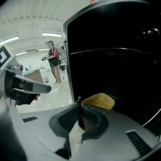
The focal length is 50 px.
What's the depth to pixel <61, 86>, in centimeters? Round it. 160 cm
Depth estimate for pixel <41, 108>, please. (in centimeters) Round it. 79 cm
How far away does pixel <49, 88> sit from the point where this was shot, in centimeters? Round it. 12 cm
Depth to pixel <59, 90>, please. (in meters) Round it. 1.40 m
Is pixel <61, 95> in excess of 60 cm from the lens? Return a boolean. true
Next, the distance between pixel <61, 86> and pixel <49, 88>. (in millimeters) 1608 mm
